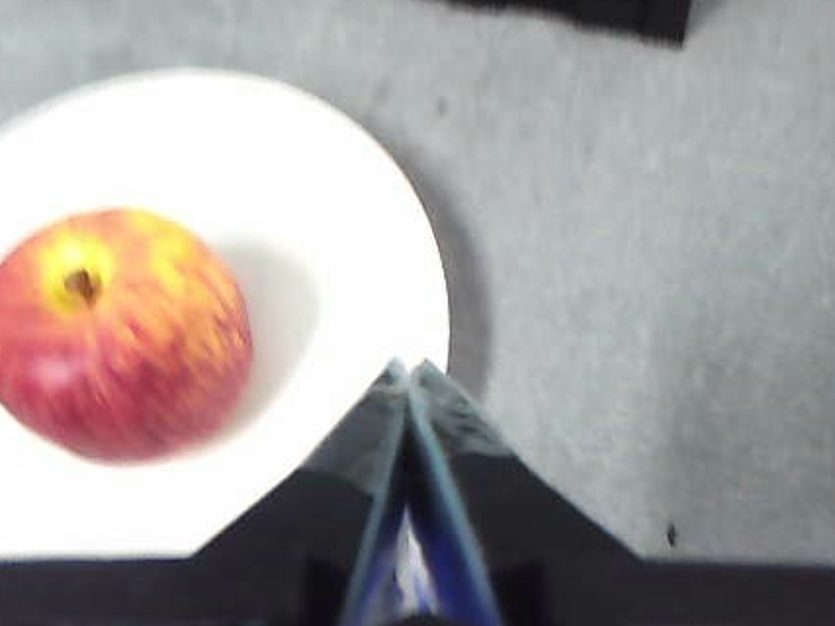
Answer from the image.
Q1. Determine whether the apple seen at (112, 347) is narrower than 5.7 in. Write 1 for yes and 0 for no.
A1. 1

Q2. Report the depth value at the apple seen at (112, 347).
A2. 22.9 cm

